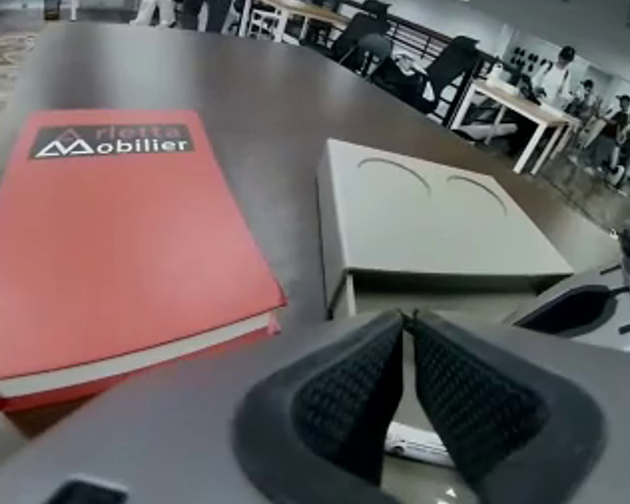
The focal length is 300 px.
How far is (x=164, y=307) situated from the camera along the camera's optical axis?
0.16 m

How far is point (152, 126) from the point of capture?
0.865 ft

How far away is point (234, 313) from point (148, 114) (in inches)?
9.17

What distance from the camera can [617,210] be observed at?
2.62 metres

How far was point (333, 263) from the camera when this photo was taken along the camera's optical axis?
220mm

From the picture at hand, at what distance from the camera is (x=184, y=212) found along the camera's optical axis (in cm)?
20.6

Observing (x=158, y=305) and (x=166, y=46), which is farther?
(x=166, y=46)

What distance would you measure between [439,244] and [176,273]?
183 millimetres

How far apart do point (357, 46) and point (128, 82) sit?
7.753 feet

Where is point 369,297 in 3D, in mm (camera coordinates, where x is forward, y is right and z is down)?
(230, 40, 36)

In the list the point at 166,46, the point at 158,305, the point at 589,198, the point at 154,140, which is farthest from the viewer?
the point at 589,198

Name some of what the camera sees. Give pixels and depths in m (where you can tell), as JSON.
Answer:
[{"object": "flat red book", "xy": [112, 246]}, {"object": "dark bench", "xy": [262, 106], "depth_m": 0.455}]

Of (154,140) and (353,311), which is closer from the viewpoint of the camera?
(353,311)

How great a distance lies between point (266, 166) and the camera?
1.122ft

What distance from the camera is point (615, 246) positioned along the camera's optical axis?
15.86 inches

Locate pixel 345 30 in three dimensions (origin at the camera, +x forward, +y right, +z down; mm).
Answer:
(2396, 195, -2113)

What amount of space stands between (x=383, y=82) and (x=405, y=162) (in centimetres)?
215.1

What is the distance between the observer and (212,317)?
0.534 feet
